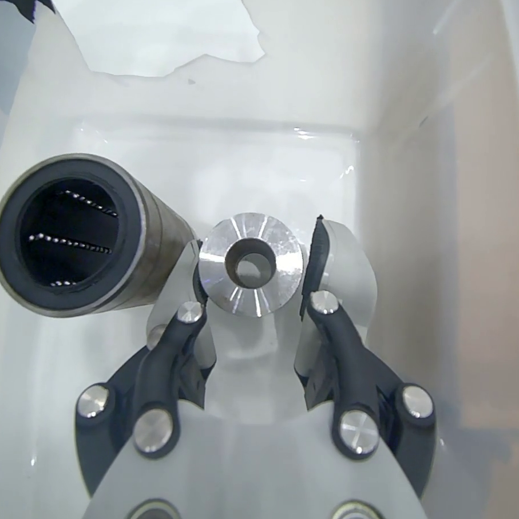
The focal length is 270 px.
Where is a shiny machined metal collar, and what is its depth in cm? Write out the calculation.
Location: (282, 249)
Endpoints: (198, 265), (303, 265)
Apparent size = 303 - 198 = 105 px
Physical size ≈ 3.9 cm
Distance from the camera = focal length × physical size / apparent size = 270 × 3.9 / 105 = 10.0 cm
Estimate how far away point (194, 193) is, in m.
0.16
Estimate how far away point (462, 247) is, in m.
0.08
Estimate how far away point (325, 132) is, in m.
0.16
